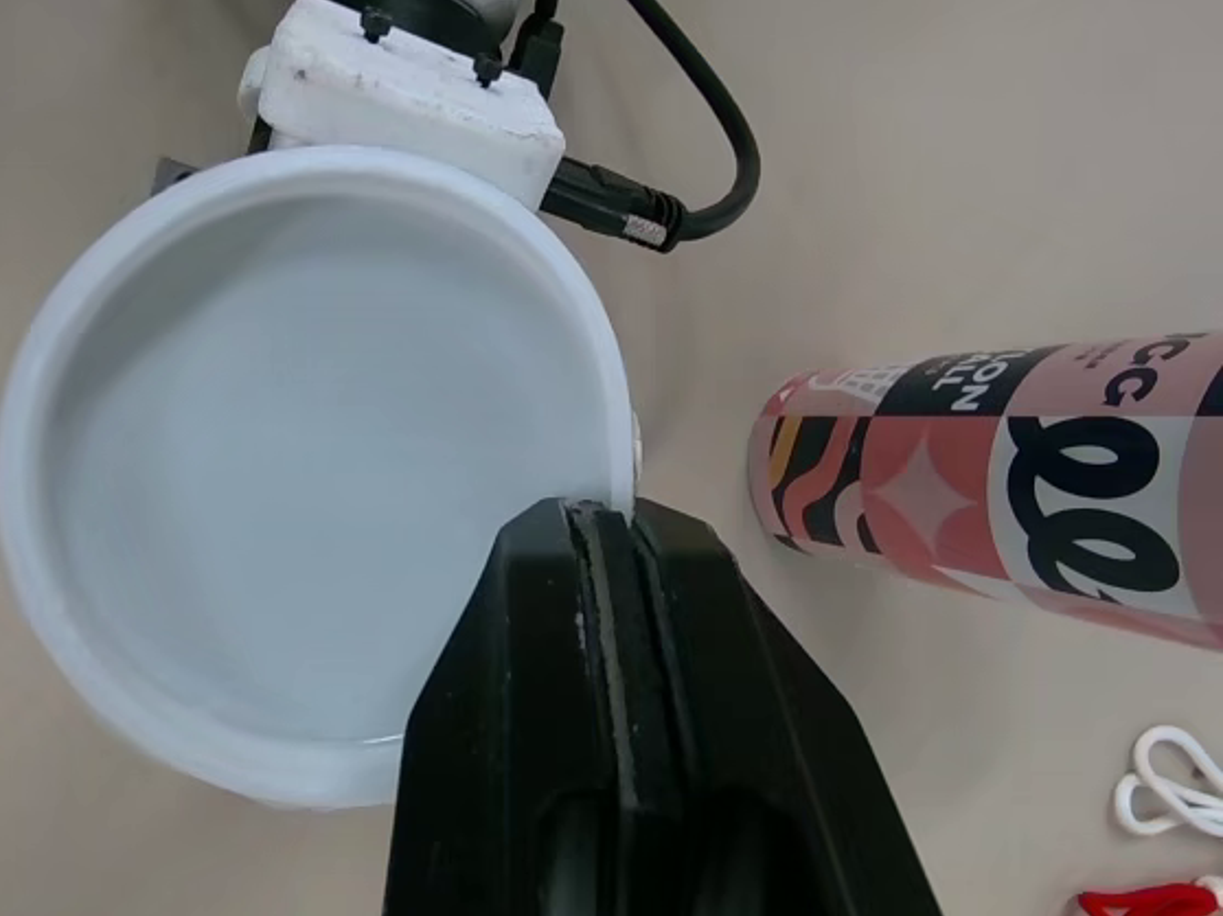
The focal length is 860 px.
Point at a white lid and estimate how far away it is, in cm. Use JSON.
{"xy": [290, 395], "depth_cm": 9.9}
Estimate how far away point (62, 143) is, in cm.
21.3
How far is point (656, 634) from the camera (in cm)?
6.7
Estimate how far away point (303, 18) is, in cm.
13.6
